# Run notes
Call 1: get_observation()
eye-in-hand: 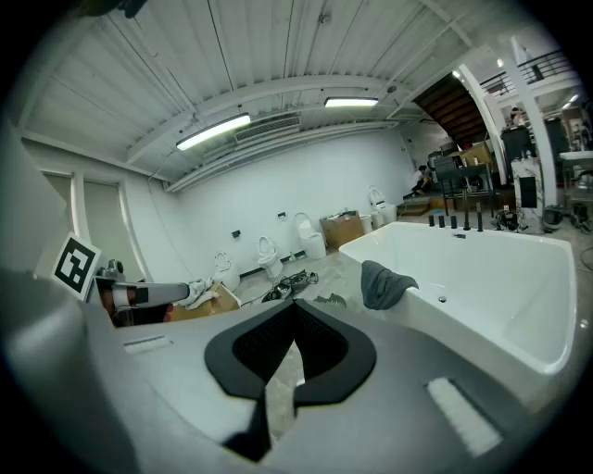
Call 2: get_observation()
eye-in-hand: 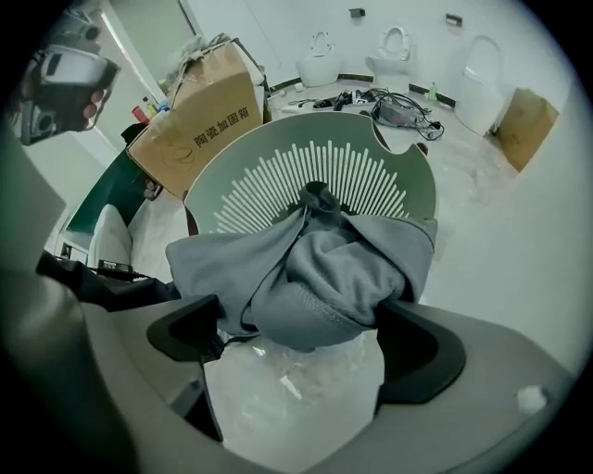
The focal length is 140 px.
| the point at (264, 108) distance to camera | 2.4 feet. |
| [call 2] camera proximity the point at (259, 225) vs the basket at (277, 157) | The basket at (277, 157). |
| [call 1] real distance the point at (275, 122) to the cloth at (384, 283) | 9.1 feet. |
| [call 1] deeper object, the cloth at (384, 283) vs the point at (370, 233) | The point at (370, 233). |
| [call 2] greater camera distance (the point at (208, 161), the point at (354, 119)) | The point at (208, 161). |
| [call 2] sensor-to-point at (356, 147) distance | 0.8 feet. |
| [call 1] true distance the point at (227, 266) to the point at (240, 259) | 1.3 feet. |
